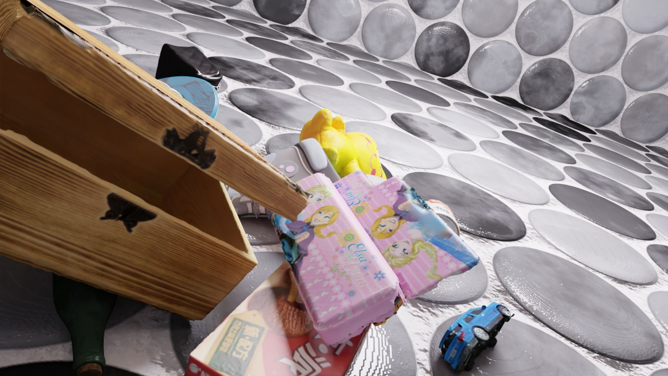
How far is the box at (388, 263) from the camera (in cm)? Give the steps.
Edges: (313, 325), (460, 237)
Actual size ≈ 17.9 cm
Size in the image = √((460 - 313)² + (325 - 237)²) = 171 px
Focal length ≈ 480 px
Distance = focal length × actual size / size in the image = 480 × 17.9 / 171 = 50.2 cm
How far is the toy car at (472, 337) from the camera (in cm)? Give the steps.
Edges: (446, 362), (503, 305)
Actual size ≈ 9.5 cm
Size in the image = √((503 - 446)² + (362 - 305)²) = 81 px
Distance = focal length × actual size / size in the image = 480 × 9.5 / 81 = 56.3 cm
